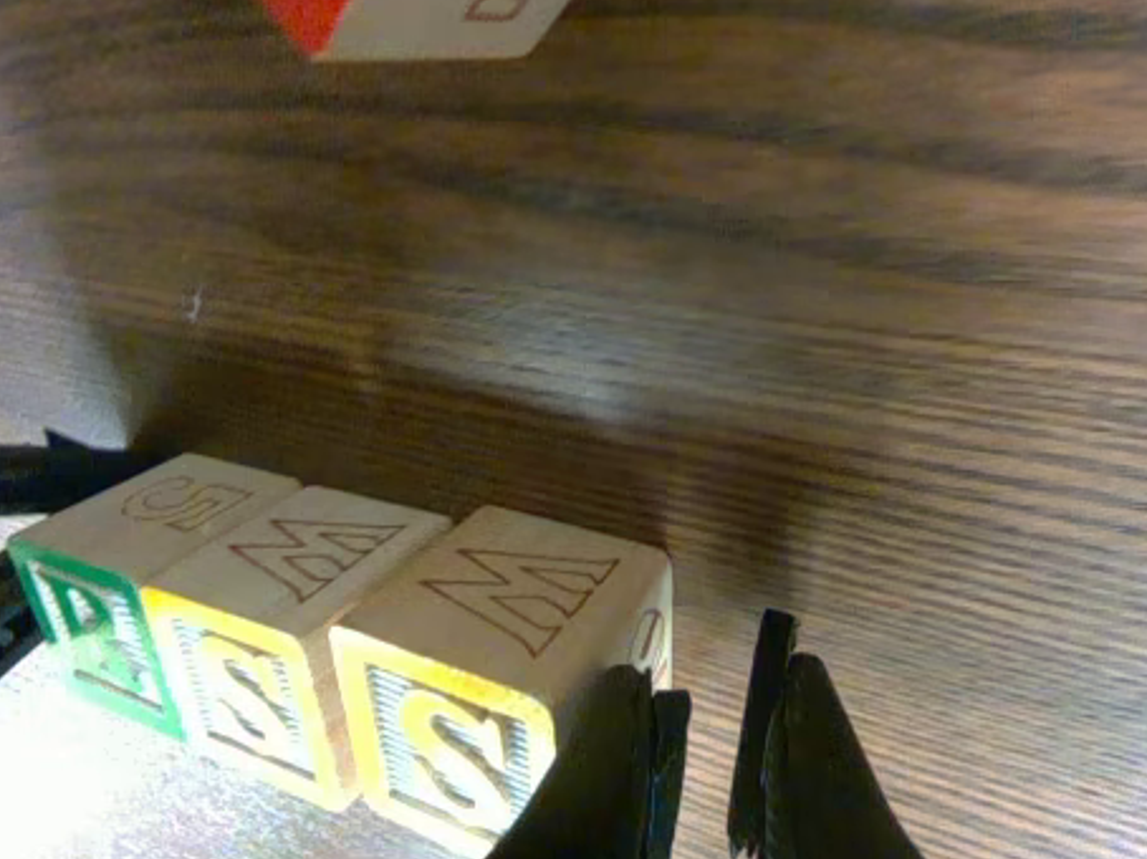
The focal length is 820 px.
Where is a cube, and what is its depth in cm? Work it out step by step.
Location: (529, 605)
Opposite edges: (362, 785), (622, 542)
Apparent size = sqrt((622 - 362)^2 + (785 - 542)^2) = 356 px
Actual size ≈ 4.7 cm
Depth = focal length * actual size / apparent size = 820 * 4.7 / 356 = 10.8 cm
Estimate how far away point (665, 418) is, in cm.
10.3
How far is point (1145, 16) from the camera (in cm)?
6.9
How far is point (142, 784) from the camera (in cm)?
21.3
